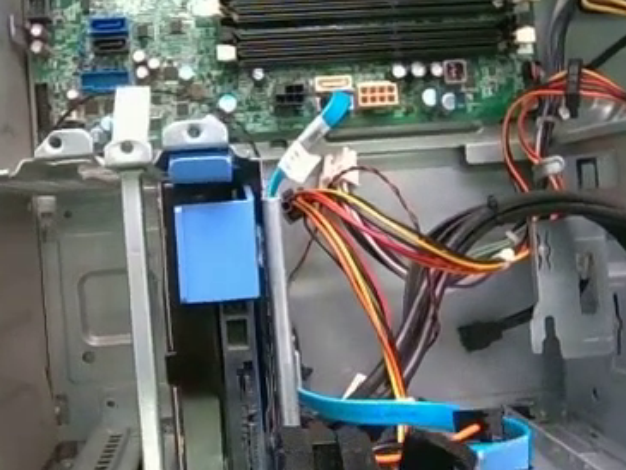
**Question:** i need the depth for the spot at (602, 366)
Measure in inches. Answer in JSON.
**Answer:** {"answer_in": 12.4}

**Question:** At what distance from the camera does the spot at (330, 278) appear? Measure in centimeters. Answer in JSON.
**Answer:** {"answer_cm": 34.2}

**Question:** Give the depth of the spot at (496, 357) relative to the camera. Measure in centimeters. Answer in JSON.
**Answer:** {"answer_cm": 35.5}

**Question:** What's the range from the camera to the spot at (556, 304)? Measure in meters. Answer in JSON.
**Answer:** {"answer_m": 0.298}

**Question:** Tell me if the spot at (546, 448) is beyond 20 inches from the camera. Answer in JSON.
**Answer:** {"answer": false}

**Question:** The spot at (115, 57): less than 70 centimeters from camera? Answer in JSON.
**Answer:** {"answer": true}

